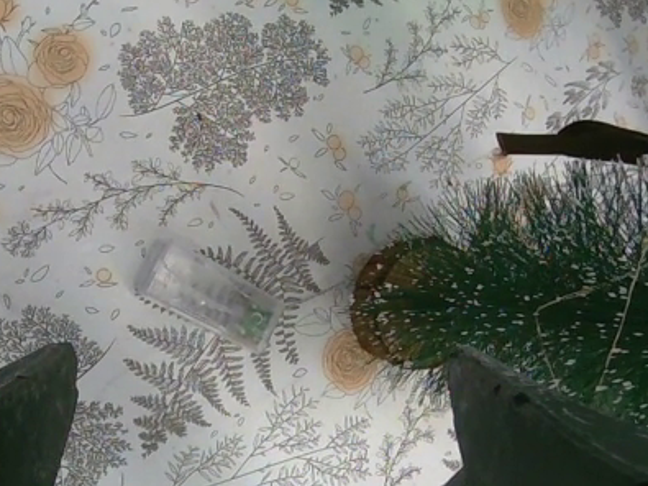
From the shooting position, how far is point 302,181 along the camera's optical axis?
0.390 meters

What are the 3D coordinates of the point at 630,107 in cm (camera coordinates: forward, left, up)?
(54.3, -24.6, 10.8)

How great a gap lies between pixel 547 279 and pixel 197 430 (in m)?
0.202

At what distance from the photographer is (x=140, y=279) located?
337 millimetres

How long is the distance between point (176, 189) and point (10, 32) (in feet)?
0.376

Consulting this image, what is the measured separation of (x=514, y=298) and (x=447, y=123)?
217 millimetres

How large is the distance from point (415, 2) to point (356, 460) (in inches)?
11.89

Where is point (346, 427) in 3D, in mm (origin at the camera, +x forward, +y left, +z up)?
(393, -14, -115)

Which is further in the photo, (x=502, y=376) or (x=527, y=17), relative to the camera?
(x=527, y=17)

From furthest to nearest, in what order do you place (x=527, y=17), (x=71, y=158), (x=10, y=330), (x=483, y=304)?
(x=527, y=17) > (x=71, y=158) > (x=10, y=330) > (x=483, y=304)

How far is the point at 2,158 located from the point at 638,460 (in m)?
0.309

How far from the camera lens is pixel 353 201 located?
40.7 centimetres

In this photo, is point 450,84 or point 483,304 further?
point 450,84

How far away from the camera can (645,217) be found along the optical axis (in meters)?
0.240

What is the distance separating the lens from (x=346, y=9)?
415mm

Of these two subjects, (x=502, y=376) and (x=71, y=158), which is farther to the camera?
(x=71, y=158)

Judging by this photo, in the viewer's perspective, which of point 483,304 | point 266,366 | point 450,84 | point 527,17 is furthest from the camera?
point 527,17

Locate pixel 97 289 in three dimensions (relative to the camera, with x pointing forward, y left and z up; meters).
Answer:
(0.326, 0.119, -0.025)

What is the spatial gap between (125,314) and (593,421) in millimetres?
275

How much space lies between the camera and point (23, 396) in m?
0.111

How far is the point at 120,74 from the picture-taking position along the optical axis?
341mm

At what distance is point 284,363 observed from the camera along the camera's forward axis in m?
0.375

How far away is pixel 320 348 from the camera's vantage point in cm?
38.8
